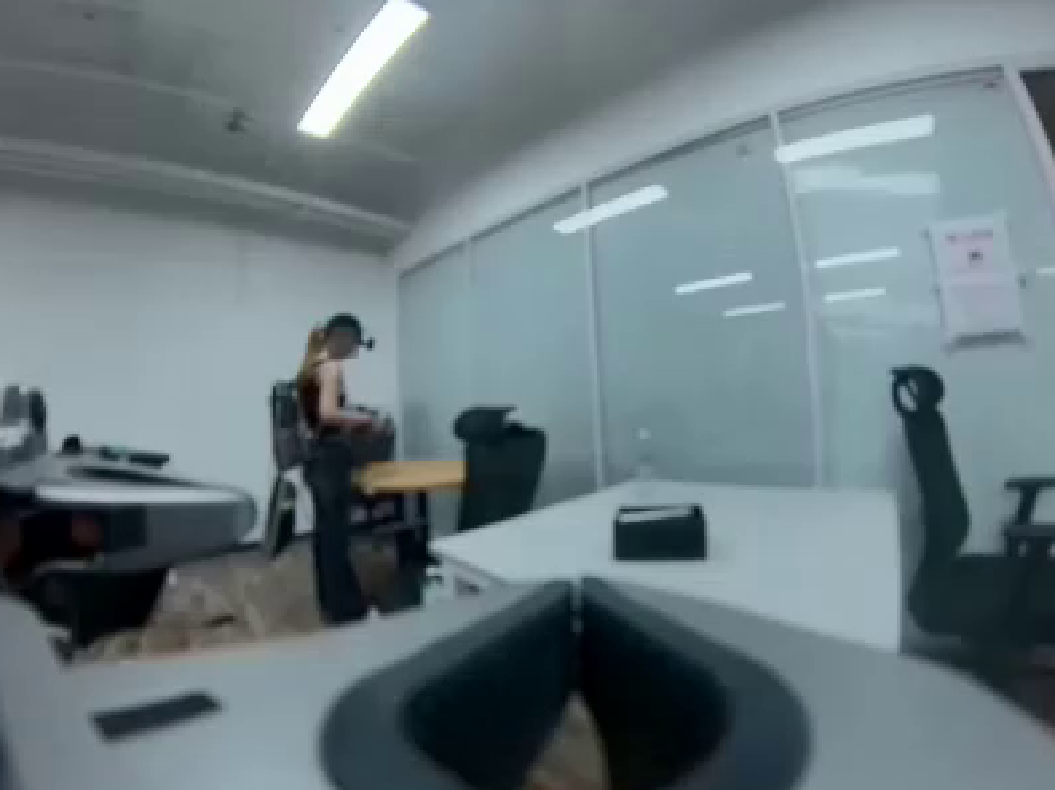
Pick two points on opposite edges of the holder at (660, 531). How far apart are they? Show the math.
Actual size: about 19.2 cm
Opposite edges: (614, 532), (705, 532)
Size in the image = 705 - 614 = 91 px
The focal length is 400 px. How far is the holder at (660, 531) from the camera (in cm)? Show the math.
Depth = focal length * actual size / size in the image = 400 * 19.2 / 91 = 84.4 cm
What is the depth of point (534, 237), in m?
2.518
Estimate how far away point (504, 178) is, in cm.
271.7
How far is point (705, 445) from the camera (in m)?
1.802
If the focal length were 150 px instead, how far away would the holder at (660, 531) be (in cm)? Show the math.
Depth = focal length * actual size / size in the image = 150 * 19.2 / 91 = 31.6 cm
